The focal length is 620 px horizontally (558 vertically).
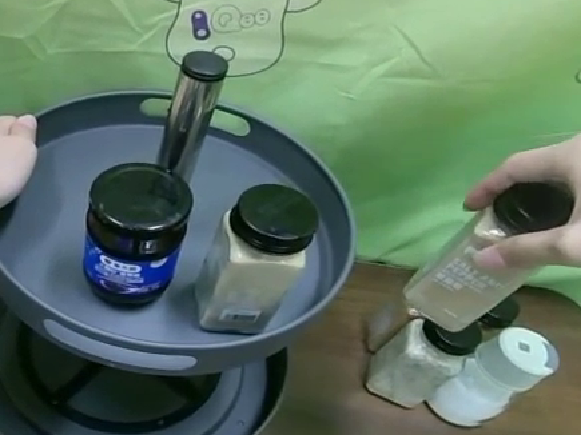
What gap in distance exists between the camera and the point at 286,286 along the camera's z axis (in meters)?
0.354

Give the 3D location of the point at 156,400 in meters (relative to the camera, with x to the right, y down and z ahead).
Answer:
(-0.112, 0.177, 0.522)

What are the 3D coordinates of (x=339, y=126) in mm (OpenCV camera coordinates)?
(36, -81, 527)

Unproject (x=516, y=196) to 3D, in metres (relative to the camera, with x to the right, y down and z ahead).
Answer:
(0.116, -0.012, 0.384)

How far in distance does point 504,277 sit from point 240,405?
272mm

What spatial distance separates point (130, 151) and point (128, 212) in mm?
166

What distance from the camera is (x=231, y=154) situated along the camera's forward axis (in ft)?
1.608

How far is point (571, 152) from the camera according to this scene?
0.340 metres

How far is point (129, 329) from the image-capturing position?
36.0cm

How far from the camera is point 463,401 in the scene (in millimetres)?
609

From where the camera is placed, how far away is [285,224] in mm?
318

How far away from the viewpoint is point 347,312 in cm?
68.5

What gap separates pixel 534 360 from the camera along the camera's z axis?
0.566 metres

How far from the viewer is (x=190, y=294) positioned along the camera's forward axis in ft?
1.301
